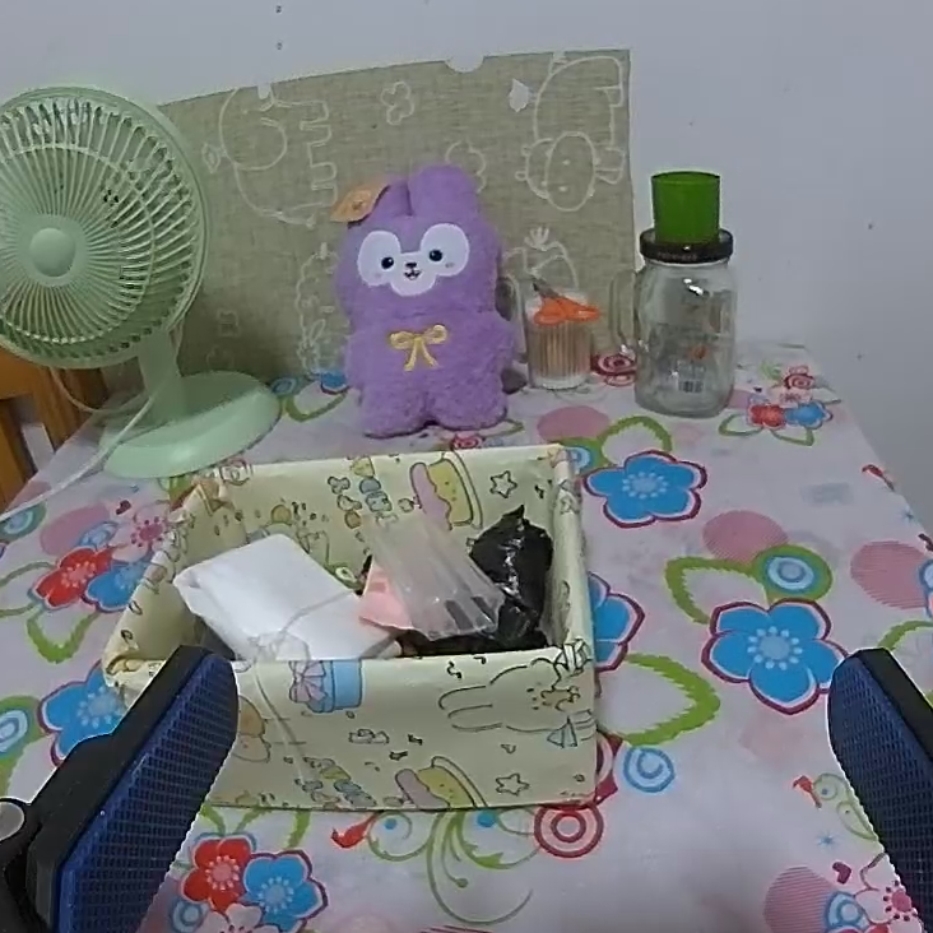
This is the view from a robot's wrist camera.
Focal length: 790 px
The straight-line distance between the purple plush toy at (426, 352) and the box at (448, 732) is 36 cm.
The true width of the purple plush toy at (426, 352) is 12 cm.
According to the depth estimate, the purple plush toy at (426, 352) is 59 cm from the camera.
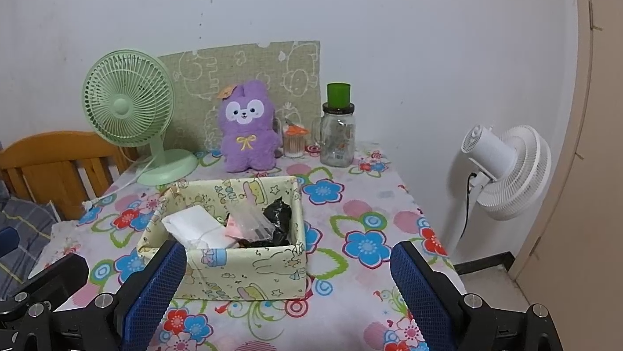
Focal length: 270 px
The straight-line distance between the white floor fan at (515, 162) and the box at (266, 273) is 69 cm.
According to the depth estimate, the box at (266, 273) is 28 cm from the camera.
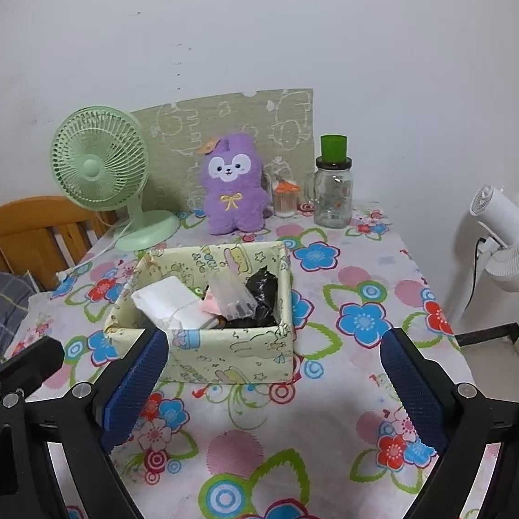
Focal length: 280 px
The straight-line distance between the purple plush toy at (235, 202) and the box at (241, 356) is 36 cm.
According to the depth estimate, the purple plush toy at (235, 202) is 56 cm from the camera.
